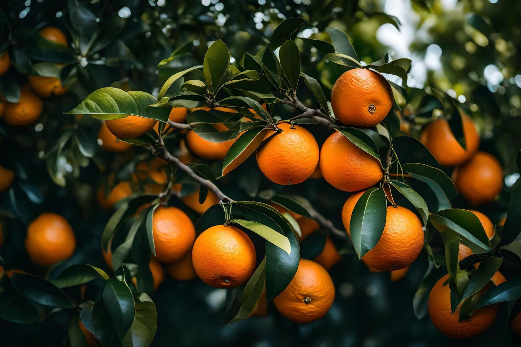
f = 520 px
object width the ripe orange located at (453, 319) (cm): 7.3
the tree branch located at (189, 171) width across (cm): 0.7
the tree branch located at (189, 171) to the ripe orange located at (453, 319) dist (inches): 13.7
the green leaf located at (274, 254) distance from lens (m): 0.559
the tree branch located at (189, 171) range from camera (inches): 24.8
